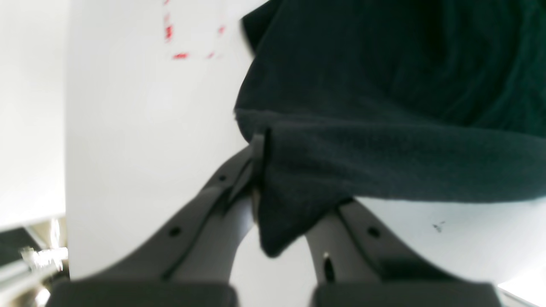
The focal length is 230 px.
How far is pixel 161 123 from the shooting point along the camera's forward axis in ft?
1.06

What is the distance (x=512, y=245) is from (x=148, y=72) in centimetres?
57.8

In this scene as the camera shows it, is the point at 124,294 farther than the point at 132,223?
No

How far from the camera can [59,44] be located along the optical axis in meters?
0.38

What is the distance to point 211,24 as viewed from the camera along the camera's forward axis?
333mm

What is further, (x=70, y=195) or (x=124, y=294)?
(x=70, y=195)

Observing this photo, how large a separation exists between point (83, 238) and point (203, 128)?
0.22 metres

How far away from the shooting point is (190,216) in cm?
6.9

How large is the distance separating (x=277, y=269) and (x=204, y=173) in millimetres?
164

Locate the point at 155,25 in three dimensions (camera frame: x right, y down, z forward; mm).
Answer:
(-177, -189, 332)

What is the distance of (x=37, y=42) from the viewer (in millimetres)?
383

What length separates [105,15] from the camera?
33.2cm

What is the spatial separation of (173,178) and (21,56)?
362mm

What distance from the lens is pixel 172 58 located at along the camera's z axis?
330mm

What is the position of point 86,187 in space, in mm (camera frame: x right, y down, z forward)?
(-263, 43, 316)

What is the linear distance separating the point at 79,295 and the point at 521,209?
486mm

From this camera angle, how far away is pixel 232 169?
9.5 cm

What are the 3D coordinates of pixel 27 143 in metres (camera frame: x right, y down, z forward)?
(-0.424, -0.021, 0.386)

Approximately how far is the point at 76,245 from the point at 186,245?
37.5 cm

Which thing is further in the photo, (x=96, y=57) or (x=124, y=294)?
(x=96, y=57)

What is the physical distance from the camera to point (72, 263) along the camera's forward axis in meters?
0.31
